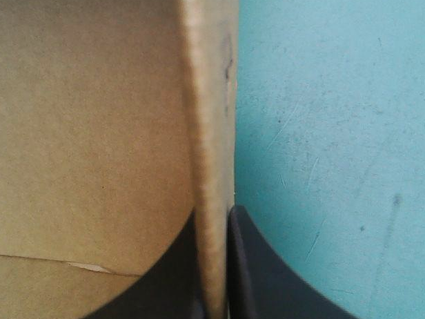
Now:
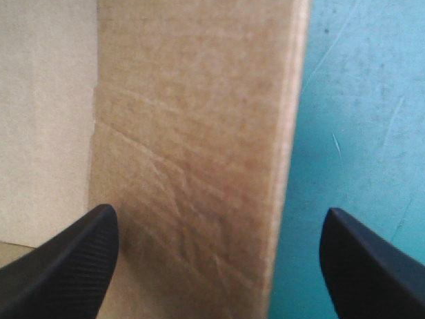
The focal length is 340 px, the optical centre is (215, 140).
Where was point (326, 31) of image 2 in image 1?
[279, 121]
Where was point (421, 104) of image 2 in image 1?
[327, 163]
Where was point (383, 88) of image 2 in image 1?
[307, 153]
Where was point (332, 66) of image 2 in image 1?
[282, 139]
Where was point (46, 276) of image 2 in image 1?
on the gripper
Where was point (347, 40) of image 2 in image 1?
[289, 127]
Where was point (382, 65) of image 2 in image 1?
[307, 141]
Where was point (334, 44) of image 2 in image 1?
[283, 128]
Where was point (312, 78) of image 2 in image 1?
[271, 144]
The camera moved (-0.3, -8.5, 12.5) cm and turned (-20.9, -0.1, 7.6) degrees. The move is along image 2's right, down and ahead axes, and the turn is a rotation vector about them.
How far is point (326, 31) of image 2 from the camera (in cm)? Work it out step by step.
Match in image 1: (279, 121)
Lens distortion: small
Corrected for the turn = (279, 121) rotated by (20.9, 0.1, -7.6) degrees = (274, -21)
Disparity in x = 274 − 326 = -52 px
Pixels from centre = 274 − 215 = 59 px
Depth = (focal length × move right − pixels from centre × move ahead) ÷ disparity = (340 × (-0.3) − 59 × 12.5) ÷ (-52) = (-102 − 737.5) ÷ (-52) = -839.5 ÷ (-52) = 16.1 cm
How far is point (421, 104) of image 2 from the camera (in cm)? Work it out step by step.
Match in image 1: (327, 163)
Lens distortion: small
Corrected for the turn = (327, 163) rotated by (20.9, 0.1, -7.6) degrees = (327, 20)
Disparity in x = 327 − 421 = -94 px
Pixels from centre = 327 − 215 = 112 px
Depth = (focal length × move right − pixels from centre × move ahead) ÷ disparity = (340 × (-0.3) − 112 × 12.5) ÷ (-94) = (-102 − 1400) ÷ (-94) = -1502 ÷ (-94) = 16.0 cm
